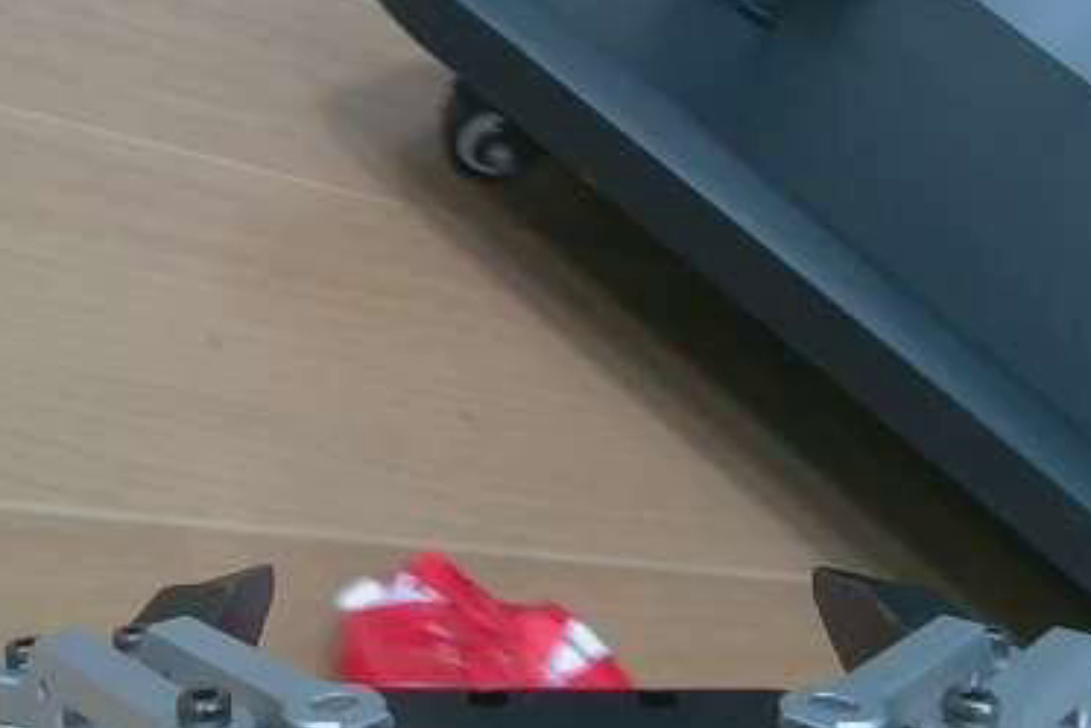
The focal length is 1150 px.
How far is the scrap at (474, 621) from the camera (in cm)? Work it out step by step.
Actual size ≈ 5.2 cm
Edge pixels: (340, 621), (580, 621)
Size in pixels = 580 − 340 = 240 px
Distance = focal length × actual size ÷ size in pixels = 1150 × 5.2 ÷ 240 = 24.9 cm
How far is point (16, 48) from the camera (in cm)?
35.4
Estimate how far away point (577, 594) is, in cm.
30.5
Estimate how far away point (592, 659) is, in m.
0.244
